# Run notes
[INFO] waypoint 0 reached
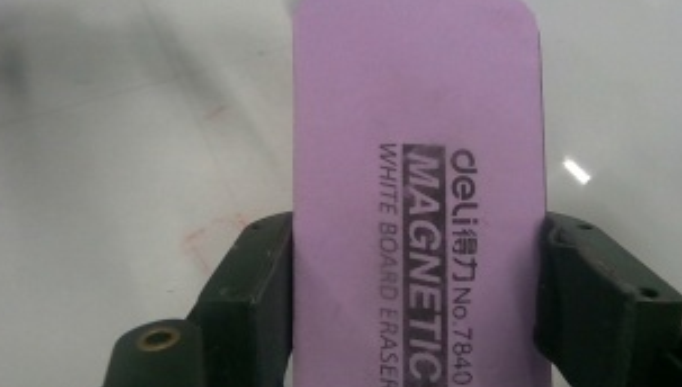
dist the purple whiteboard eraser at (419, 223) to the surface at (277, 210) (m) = 0.134
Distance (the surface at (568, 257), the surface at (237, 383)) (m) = 0.056
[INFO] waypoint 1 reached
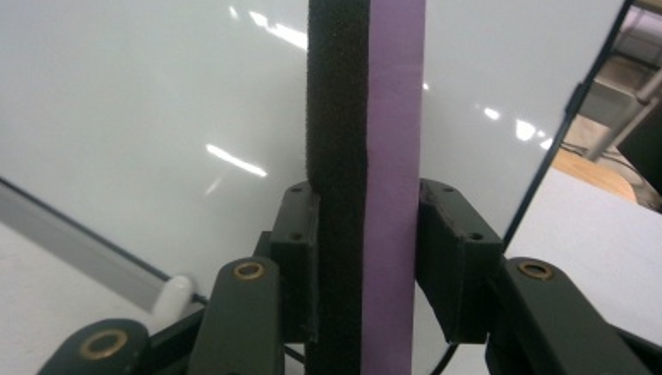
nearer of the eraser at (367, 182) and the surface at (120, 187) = eraser at (367, 182)
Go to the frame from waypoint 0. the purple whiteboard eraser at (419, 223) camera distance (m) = 0.087
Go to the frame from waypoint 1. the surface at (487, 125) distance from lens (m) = 0.145
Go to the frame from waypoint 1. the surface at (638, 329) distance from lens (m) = 0.245
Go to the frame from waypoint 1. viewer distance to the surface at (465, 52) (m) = 0.148
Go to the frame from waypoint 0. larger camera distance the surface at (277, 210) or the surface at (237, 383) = surface at (277, 210)
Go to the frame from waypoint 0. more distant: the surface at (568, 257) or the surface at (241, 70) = surface at (241, 70)
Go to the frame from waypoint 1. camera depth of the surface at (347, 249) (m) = 0.091
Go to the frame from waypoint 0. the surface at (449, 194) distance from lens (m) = 0.087
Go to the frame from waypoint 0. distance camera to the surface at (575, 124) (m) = 0.246
